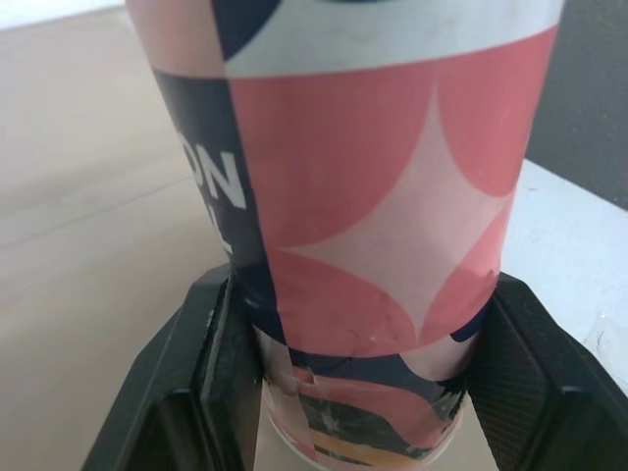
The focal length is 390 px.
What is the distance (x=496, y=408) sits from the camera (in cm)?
6.9

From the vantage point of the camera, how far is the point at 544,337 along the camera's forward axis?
2.42 inches

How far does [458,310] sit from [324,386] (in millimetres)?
26

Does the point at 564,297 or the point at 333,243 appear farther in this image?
the point at 564,297

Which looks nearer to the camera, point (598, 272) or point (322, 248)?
point (322, 248)

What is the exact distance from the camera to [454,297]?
2.38 inches

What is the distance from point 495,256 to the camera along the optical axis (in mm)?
63

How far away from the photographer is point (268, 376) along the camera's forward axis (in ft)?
0.26

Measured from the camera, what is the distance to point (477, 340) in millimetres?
72

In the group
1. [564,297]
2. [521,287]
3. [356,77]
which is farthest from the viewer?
[564,297]

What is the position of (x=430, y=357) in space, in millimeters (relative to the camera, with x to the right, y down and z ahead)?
(19, 20, 65)

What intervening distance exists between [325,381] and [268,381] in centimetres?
1.8

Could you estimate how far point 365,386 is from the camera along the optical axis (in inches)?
2.58

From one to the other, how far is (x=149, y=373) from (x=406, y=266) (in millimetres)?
42

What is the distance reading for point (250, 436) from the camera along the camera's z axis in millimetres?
71

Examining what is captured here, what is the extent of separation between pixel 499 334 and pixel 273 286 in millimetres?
40

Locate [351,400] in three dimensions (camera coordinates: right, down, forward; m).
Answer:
(0.006, 0.029, 0.068)

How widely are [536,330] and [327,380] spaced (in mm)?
36

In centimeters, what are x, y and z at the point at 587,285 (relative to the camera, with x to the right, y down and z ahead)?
(9.4, 1.7, 13.3)

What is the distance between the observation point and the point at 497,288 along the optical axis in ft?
0.23

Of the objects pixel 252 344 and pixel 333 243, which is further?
pixel 252 344

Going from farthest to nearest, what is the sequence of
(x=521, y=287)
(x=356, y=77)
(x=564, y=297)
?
(x=564, y=297) → (x=521, y=287) → (x=356, y=77)

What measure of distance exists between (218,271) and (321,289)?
28 millimetres
